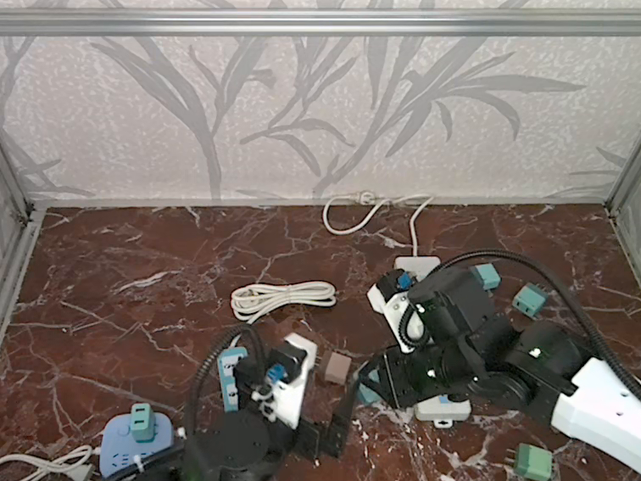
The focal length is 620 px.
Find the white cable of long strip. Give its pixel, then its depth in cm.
(427, 198), 125.6 cm
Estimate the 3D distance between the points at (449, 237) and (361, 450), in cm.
47.3
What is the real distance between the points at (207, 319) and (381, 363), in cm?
46.7
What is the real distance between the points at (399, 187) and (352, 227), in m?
0.167
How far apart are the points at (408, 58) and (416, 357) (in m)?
0.587
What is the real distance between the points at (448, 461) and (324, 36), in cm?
69.1
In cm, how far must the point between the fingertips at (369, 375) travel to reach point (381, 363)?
10.6
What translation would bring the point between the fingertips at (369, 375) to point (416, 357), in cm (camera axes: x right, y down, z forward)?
3.9, -3.9, -10.6
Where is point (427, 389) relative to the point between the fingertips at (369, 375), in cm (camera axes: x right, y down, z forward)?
5.0, -0.5, -11.0
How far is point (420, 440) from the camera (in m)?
0.934
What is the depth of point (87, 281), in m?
1.137
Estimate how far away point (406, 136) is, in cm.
117.5
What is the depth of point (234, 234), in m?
1.207
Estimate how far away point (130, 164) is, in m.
1.225
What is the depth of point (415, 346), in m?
0.678
